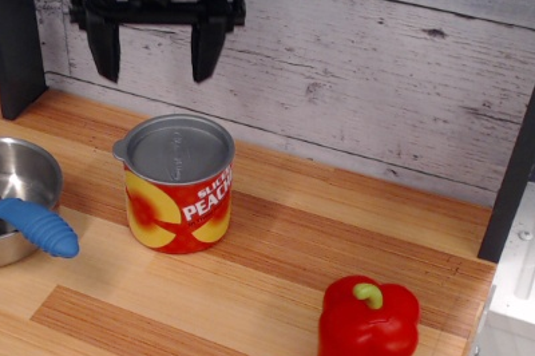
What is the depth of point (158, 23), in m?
0.471
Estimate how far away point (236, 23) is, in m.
0.472
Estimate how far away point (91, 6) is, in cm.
45.8
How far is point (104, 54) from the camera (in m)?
0.479
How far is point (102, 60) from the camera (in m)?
0.484
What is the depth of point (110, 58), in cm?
48.2
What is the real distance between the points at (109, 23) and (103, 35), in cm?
1.0
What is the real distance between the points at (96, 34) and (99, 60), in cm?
2.2
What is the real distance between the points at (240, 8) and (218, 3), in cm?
1.5
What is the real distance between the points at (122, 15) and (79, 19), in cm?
2.5
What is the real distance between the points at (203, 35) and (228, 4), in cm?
2.3
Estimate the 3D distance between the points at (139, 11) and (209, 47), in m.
0.045
